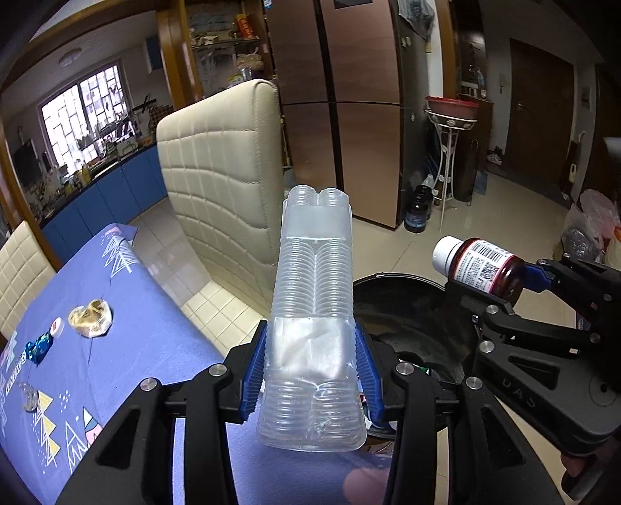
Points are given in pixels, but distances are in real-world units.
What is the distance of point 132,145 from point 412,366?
3678mm

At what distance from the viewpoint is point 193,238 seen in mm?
555

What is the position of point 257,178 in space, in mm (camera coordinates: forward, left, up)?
(262, 62, 100)

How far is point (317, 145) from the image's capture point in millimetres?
1408

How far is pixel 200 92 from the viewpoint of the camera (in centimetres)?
124.6

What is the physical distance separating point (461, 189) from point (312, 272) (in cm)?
196.9

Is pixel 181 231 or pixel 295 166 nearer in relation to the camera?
pixel 295 166

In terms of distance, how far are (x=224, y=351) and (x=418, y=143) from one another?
4.985 ft

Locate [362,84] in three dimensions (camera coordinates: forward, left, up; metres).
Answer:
(0.947, -0.265, 0.915)

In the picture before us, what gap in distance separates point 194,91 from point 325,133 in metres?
1.040

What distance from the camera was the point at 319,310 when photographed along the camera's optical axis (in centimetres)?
11.2

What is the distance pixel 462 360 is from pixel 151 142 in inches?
135.60

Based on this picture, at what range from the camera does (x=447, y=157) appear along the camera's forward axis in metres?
1.224

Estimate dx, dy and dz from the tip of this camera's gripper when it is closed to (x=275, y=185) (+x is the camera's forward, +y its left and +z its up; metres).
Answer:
(0.150, 0.043, 0.131)

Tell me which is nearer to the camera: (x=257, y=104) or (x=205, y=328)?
(x=257, y=104)

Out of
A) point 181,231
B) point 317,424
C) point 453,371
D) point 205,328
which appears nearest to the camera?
point 317,424

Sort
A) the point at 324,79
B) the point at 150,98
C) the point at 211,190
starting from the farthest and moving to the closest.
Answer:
1. the point at 150,98
2. the point at 324,79
3. the point at 211,190

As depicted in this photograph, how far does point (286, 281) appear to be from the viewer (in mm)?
122

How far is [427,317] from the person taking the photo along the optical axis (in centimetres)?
32.7

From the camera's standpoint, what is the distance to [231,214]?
35.0 centimetres

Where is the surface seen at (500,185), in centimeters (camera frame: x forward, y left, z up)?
(184.9, -204.1, 84.2)

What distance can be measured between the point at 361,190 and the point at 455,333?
128.0 cm

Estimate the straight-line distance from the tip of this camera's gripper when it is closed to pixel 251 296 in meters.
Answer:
0.425

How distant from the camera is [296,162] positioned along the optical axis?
1627mm

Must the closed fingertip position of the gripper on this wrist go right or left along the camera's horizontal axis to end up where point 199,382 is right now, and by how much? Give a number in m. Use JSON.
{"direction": "left", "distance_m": 0.037}

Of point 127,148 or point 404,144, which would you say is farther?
point 127,148

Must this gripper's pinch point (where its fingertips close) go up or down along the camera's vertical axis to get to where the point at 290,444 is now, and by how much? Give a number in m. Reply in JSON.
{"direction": "down", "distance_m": 0.042}
